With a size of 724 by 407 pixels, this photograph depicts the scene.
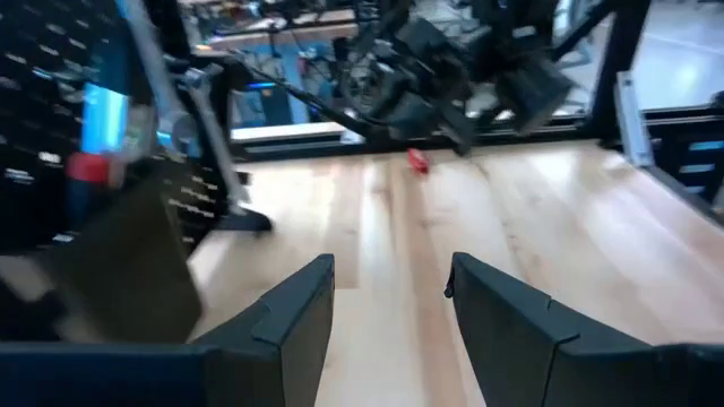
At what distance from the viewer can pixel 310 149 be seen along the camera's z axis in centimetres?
66.0

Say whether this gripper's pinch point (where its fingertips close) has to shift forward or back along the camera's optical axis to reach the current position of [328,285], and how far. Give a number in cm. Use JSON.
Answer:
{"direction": "back", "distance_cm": 2.1}

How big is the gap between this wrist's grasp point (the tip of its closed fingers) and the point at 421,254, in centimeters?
31.4

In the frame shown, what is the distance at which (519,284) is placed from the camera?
0.083 metres

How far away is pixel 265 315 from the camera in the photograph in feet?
0.218

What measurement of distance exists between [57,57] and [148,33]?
136 mm

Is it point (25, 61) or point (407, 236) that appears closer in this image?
point (25, 61)

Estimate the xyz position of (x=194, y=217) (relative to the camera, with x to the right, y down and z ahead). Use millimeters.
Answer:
(-196, 13, 420)

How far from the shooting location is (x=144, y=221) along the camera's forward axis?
22.6 centimetres

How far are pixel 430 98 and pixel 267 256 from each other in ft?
0.859

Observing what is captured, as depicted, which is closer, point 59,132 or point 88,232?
point 88,232

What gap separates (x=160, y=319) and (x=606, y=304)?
374mm

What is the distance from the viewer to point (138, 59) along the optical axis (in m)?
0.183

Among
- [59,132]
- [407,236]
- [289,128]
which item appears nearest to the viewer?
[59,132]

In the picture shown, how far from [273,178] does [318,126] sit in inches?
8.60

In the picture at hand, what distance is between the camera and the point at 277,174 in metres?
0.623

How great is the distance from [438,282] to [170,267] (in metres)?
0.248

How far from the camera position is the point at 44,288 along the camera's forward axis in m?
0.177

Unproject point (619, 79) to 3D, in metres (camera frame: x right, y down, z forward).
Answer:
(0.392, -0.195, 0.558)

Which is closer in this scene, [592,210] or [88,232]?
[88,232]

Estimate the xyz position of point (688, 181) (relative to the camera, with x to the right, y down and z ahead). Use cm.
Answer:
(57.4, -4.4, 64.2)

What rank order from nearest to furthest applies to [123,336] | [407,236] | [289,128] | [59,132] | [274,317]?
[274,317] < [123,336] < [59,132] < [407,236] < [289,128]

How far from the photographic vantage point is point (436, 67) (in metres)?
0.382

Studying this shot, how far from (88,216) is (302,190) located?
0.383m

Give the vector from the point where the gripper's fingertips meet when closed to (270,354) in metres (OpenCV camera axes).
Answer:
(-0.024, 0.002, -0.057)

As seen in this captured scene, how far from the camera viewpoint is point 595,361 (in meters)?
0.050

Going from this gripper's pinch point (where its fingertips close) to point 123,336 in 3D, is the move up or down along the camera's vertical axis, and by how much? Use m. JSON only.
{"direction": "down", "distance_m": 0.060}
